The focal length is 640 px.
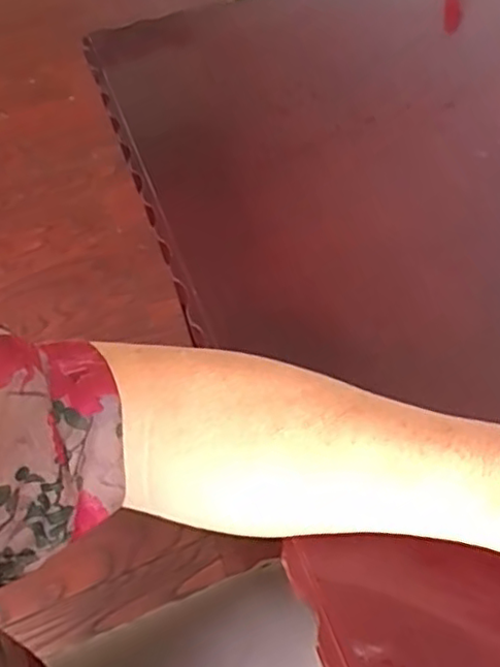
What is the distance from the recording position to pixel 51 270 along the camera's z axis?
1472mm

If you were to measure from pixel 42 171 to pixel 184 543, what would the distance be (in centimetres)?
108.7

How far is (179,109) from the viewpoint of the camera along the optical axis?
585mm

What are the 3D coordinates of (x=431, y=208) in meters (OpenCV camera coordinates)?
(0.137, -0.095, 0.471)

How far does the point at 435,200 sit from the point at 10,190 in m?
1.43

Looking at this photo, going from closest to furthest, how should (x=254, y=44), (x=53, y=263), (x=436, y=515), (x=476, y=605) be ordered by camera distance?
(x=436, y=515)
(x=476, y=605)
(x=254, y=44)
(x=53, y=263)

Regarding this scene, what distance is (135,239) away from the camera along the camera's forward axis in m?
1.46

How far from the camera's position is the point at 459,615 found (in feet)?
1.09

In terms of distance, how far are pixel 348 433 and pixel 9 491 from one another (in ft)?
0.46

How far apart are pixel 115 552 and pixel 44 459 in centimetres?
85.5

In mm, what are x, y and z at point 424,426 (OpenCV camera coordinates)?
(73, 38, 267)

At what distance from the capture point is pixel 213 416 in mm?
293

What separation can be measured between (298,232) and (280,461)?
0.21m

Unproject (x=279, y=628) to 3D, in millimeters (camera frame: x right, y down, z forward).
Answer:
(26, 235, 546)

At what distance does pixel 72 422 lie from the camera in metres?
0.30

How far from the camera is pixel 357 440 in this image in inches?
10.67

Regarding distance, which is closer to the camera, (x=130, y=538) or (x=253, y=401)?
(x=253, y=401)

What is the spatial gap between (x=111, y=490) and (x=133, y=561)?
2.667ft

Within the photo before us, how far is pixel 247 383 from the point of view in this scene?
0.30 m

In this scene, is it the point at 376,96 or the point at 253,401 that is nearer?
the point at 253,401

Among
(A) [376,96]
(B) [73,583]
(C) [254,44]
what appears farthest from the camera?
(B) [73,583]

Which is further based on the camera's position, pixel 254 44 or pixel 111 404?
pixel 254 44

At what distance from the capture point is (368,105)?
0.48 meters
